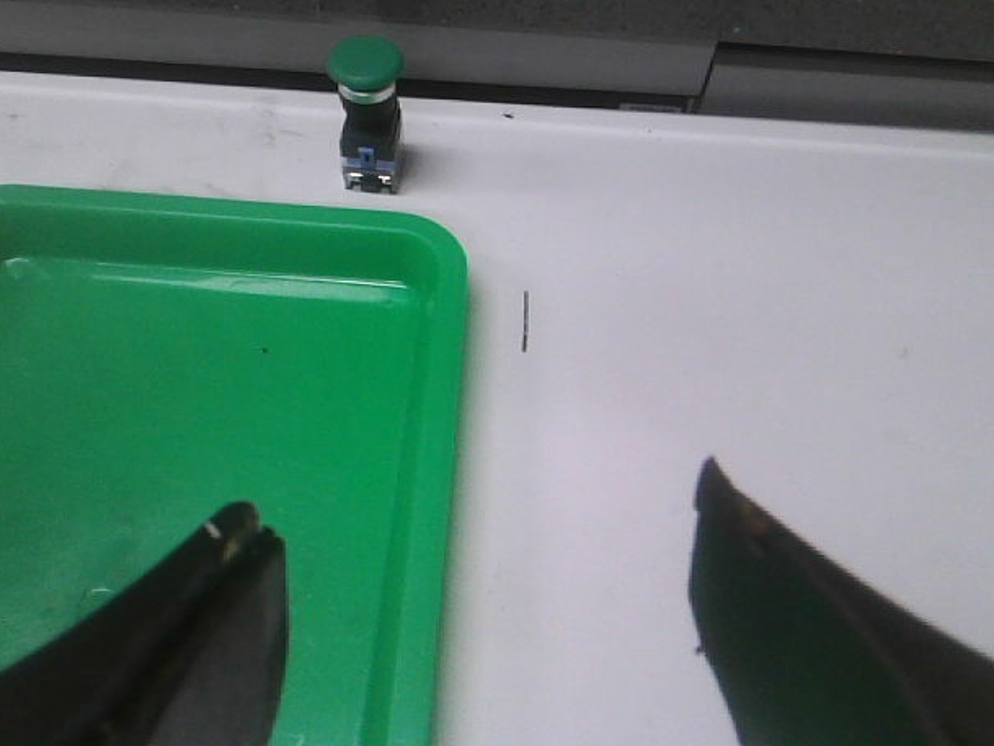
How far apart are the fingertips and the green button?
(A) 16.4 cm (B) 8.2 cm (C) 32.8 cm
(C) 32.8 cm
